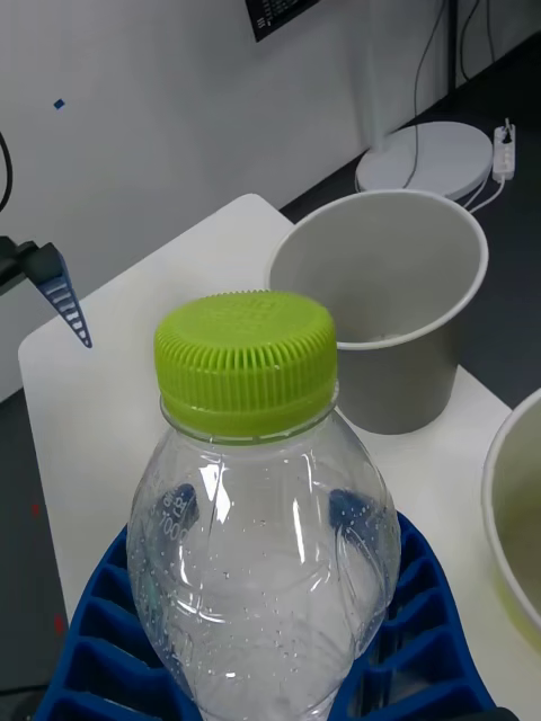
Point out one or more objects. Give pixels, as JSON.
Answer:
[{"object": "yellow-green cap", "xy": [248, 358]}]

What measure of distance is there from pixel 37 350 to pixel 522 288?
56.60 inches

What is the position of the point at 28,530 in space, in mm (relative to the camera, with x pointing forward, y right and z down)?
(1567, -847, 592)

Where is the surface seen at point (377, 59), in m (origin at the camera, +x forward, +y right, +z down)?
(1.856, 0.470, -1.296)

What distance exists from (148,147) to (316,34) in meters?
0.780

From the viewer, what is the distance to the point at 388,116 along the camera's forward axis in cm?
207.5

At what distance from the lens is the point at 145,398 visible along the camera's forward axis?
2.389ft

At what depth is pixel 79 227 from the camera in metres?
1.647

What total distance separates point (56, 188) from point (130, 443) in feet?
4.036

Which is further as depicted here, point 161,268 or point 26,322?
point 26,322

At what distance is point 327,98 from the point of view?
1.862 metres

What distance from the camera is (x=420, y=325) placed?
59.8cm

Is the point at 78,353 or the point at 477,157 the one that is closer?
the point at 78,353

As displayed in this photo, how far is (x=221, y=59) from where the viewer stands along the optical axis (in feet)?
5.092

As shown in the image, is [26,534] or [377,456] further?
[26,534]

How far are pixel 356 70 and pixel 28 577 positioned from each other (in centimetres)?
231.8

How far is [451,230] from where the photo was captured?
44.5 centimetres

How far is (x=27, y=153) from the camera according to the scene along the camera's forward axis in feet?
4.650
